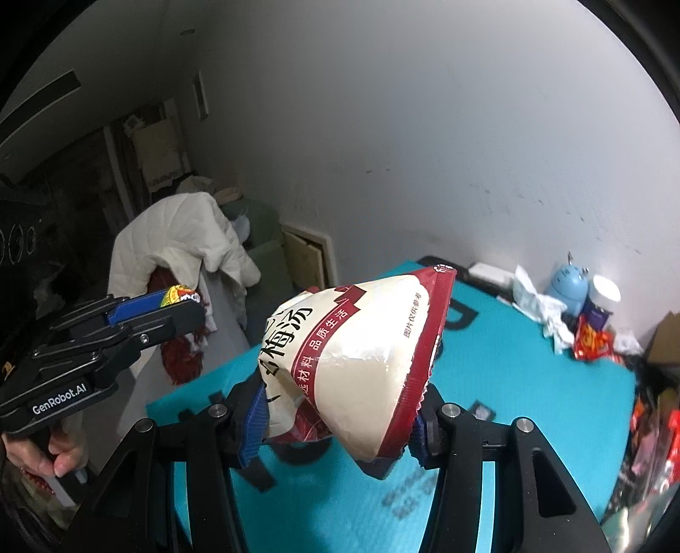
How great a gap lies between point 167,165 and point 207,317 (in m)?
2.567

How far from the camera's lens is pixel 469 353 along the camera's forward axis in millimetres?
359

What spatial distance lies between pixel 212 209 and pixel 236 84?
35.28 inches

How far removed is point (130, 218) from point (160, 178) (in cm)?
76.6

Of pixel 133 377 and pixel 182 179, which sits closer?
pixel 133 377

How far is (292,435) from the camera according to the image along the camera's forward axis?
10.4 cm

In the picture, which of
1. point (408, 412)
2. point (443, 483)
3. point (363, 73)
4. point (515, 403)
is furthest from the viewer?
point (363, 73)

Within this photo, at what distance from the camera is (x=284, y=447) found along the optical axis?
0.928ft

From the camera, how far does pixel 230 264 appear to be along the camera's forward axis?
0.708 m

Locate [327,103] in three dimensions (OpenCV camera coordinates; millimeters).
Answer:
(-24, -573, 651)

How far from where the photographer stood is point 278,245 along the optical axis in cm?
116.7

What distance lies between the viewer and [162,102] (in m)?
2.032

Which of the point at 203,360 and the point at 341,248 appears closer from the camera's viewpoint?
the point at 203,360

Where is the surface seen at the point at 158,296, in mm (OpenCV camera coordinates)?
(-111, 4, 138)

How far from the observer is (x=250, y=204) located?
4.235 ft

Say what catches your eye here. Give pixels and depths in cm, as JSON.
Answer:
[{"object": "white-and-red pouch", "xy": [357, 353], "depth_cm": 8.5}]

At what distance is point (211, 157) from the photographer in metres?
1.757

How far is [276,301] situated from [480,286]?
3.231 feet
